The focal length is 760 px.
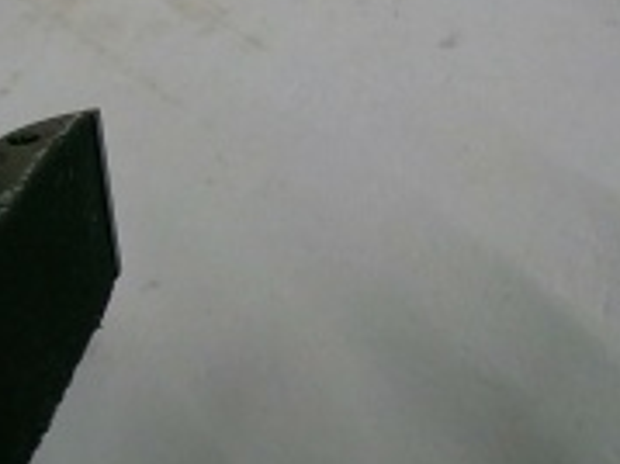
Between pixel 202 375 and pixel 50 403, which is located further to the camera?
pixel 202 375

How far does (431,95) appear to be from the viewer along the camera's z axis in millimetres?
149

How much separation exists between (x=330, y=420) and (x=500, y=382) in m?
0.026

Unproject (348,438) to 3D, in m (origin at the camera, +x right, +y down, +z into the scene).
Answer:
(0.006, 0.030, 0.112)

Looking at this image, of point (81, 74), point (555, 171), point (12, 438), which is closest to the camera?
point (12, 438)

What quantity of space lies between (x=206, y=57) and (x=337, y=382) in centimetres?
7.9

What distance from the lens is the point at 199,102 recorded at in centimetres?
15.3

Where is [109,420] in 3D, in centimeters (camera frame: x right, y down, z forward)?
(-3.0, 2.8, 11.7)

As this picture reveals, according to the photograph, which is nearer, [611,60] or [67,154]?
[67,154]

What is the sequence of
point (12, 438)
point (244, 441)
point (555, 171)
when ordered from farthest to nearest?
point (555, 171), point (244, 441), point (12, 438)

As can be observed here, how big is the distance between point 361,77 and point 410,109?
1.3 cm

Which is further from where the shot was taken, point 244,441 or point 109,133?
point 109,133

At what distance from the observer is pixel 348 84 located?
0.152 m

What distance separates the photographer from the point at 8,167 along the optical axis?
0.082 metres

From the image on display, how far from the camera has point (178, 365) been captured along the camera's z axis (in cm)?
12.1

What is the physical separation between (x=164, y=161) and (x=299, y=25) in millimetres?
45

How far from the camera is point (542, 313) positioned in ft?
0.397

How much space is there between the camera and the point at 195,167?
0.143 meters

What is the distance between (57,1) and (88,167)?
0.096 metres

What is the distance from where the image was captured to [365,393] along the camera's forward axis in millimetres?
116

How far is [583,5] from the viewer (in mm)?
161

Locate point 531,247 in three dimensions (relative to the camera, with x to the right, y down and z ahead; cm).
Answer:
(3.8, 0.3, 12.8)

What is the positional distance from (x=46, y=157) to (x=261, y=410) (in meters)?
0.052
